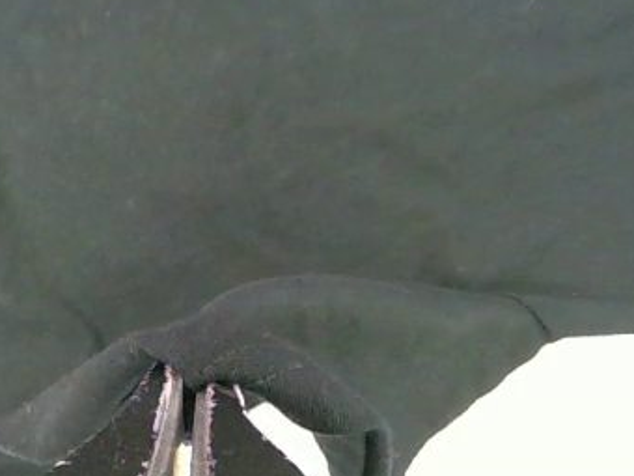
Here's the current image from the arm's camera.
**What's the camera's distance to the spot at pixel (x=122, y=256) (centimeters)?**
The depth is 29.4 centimeters.

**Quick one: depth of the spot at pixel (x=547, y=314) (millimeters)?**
I'd say 340 millimeters.

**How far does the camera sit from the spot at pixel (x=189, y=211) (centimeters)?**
30.3 centimeters from the camera.

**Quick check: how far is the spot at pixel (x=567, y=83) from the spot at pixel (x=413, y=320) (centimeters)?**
The distance is about 13.8 centimeters.

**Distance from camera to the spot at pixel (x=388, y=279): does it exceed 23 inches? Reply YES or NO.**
NO

